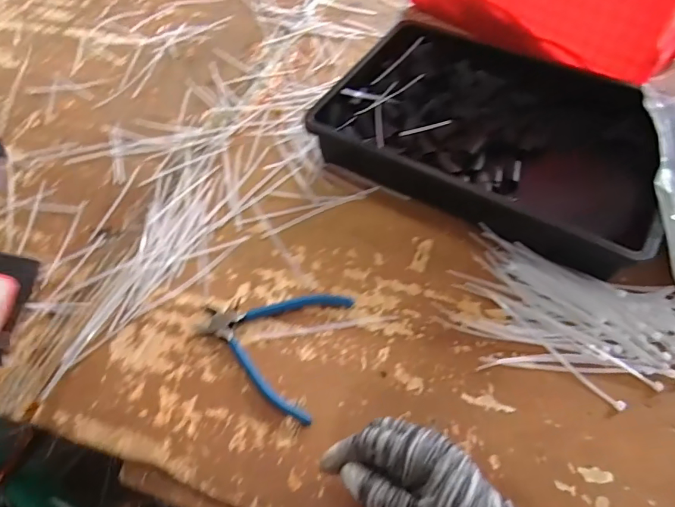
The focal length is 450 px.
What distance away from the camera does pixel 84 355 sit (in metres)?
0.427

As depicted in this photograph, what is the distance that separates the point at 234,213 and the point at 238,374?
0.615ft

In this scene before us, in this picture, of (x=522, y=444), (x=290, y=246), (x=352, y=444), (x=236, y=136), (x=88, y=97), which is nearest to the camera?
(x=352, y=444)

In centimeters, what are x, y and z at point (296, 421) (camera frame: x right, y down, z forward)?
(-3.5, 14.4, 38.3)

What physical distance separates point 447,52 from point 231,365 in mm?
469

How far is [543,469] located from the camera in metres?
0.353

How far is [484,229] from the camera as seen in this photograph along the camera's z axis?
46.8 cm

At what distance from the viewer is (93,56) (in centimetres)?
69.6

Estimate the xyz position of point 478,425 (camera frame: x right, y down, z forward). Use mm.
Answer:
(118, 144, 373)

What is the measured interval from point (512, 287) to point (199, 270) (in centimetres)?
31.9

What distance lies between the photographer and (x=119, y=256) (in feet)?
1.576

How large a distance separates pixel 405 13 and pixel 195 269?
0.537 m

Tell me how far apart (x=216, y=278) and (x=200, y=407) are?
0.431ft

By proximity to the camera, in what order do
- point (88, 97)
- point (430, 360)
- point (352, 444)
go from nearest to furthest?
point (352, 444) → point (430, 360) → point (88, 97)

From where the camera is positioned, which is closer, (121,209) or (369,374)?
(369,374)

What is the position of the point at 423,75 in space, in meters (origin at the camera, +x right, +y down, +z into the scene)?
(0.109, -0.225, 0.565)

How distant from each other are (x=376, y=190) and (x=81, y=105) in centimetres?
43.7

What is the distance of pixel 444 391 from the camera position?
0.391 metres

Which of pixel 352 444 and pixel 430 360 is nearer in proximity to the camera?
pixel 352 444

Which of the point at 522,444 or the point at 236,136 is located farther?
the point at 236,136

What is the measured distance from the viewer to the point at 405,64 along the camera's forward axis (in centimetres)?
57.7

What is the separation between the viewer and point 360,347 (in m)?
0.418

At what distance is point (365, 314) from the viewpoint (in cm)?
43.7
